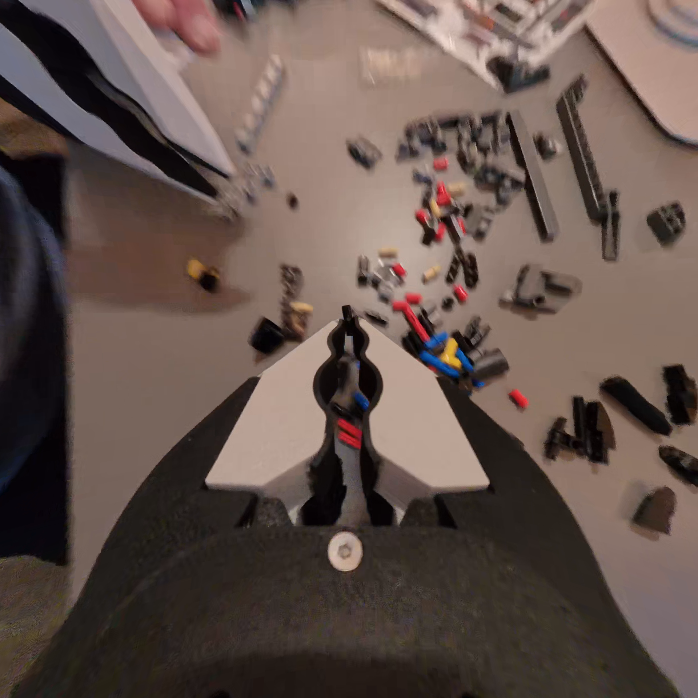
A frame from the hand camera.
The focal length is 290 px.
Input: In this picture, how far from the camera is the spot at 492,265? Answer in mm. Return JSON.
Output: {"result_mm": 191}
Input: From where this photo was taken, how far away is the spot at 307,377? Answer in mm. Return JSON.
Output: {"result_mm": 94}
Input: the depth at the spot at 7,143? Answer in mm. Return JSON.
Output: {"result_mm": 984}
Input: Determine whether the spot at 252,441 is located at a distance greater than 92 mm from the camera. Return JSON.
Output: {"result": false}
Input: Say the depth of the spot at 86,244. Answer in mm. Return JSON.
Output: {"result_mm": 215}
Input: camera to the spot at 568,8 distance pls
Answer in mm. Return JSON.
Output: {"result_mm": 234}
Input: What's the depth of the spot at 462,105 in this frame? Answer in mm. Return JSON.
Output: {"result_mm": 223}
